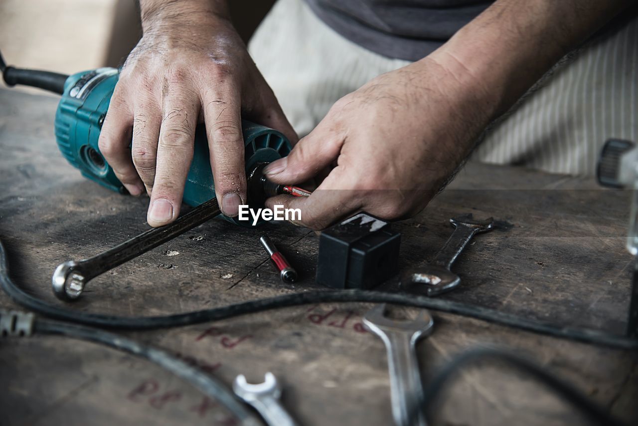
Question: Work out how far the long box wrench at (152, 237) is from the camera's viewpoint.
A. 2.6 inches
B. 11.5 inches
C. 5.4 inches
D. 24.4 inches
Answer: D. 24.4 inches

